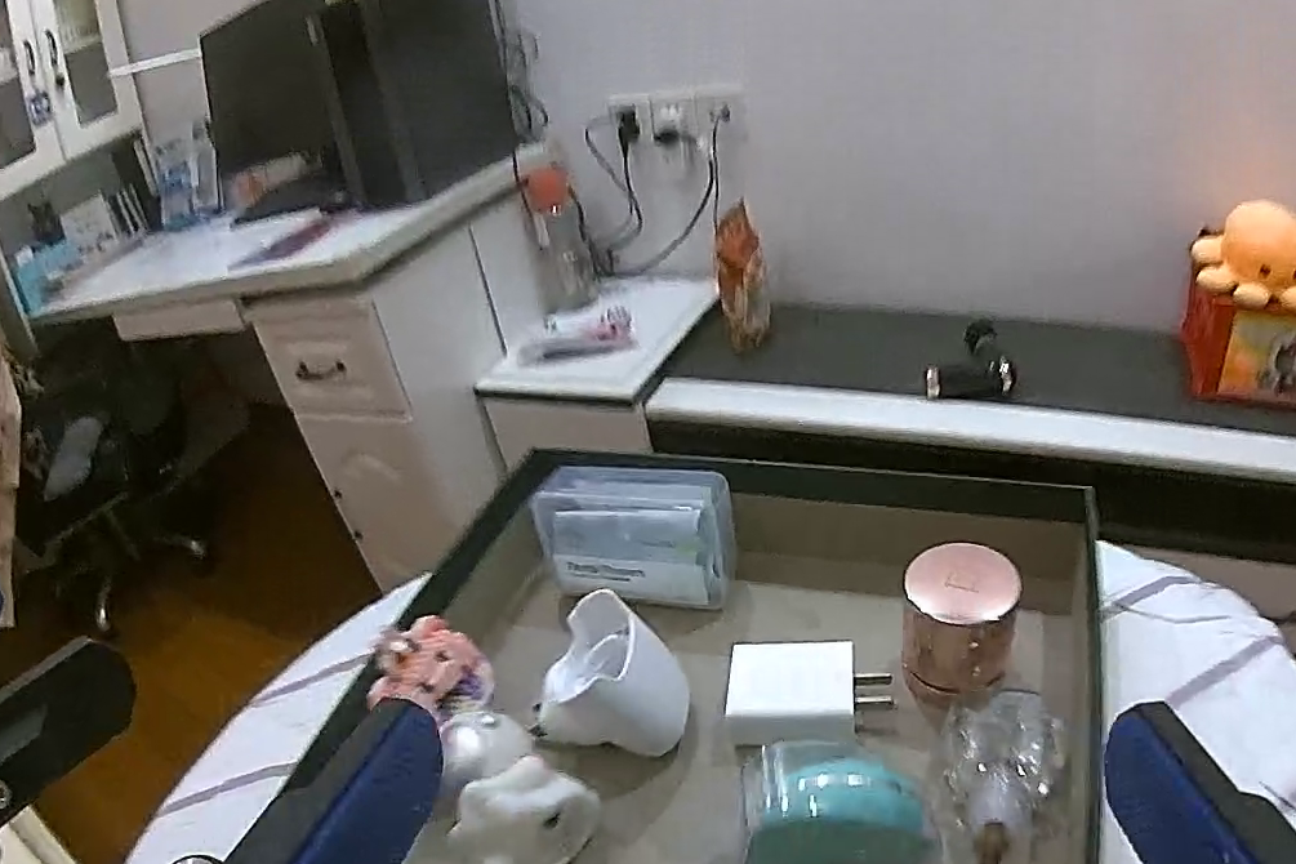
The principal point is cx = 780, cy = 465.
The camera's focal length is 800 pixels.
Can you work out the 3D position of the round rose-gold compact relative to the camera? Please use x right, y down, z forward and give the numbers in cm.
(7.3, 3.9, 29.8)
